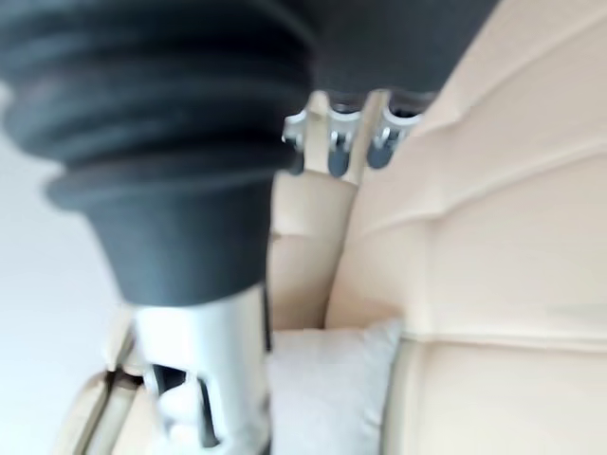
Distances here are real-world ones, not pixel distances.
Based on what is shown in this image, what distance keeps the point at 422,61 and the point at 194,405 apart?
10.1cm

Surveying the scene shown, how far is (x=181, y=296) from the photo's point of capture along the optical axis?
2.40 inches

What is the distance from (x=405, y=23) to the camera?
0.198ft

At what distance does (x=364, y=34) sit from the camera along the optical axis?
62mm

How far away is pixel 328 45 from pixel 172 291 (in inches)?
2.46

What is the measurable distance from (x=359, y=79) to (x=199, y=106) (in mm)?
46

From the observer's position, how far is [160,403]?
70 mm

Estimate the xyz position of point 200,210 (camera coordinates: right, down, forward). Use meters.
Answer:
(-0.019, -0.006, 0.056)

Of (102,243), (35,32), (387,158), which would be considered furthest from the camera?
(387,158)

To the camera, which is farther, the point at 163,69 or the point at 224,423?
the point at 224,423

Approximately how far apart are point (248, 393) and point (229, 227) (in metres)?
0.04

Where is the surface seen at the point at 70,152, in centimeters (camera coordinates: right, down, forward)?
(-3.9, -1.5, 4.9)

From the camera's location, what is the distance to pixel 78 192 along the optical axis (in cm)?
5.1

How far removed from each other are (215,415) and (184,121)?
6.6 centimetres

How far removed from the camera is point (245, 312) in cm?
6.7

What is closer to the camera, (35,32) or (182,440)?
(35,32)

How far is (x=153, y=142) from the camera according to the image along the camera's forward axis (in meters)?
0.05

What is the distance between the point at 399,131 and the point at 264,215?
88 millimetres

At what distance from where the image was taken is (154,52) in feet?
0.14

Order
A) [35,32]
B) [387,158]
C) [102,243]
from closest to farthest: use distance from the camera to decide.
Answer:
[35,32]
[102,243]
[387,158]

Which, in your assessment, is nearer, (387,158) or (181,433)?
(181,433)

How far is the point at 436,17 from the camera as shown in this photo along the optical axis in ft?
0.20

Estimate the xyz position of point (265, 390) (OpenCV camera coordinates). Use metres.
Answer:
(-0.008, 0.040, 0.075)
